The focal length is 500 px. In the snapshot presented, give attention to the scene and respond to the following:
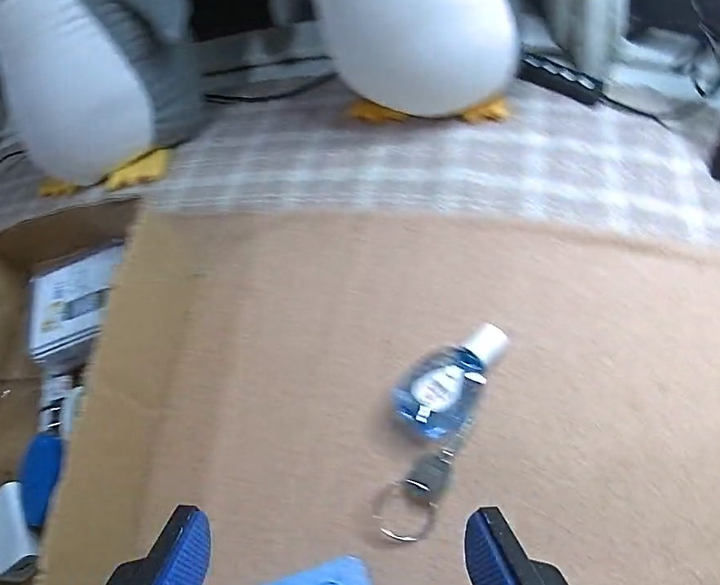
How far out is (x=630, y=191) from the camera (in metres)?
0.259

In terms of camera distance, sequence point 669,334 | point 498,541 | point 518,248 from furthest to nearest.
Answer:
point 518,248, point 669,334, point 498,541

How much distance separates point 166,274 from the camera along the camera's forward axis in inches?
10.15

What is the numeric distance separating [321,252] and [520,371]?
0.414 ft

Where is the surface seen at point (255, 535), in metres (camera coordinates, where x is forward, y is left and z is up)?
(0.203, 0.047, -0.108)

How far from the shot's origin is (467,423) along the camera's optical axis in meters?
0.207

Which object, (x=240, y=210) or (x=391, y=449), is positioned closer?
(x=391, y=449)

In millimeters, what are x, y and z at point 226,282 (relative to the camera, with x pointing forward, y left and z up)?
(285, 77, 7)

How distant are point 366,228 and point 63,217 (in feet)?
0.612

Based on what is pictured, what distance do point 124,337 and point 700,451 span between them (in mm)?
269

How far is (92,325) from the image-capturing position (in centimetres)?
24.6

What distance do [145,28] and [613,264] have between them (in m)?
0.343

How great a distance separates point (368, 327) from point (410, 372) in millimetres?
33

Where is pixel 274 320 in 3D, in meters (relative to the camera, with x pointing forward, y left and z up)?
(0.263, 0.045, -0.014)

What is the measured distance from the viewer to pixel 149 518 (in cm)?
21.8

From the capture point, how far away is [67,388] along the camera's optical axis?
252 millimetres

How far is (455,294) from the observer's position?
9.68 inches

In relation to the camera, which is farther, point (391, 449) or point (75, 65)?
point (75, 65)

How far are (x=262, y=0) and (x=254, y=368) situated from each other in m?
0.336

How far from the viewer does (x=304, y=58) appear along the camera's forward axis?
398 millimetres

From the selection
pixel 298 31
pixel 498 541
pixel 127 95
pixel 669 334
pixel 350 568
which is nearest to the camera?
pixel 498 541

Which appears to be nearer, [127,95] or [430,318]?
[430,318]

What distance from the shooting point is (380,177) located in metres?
0.303
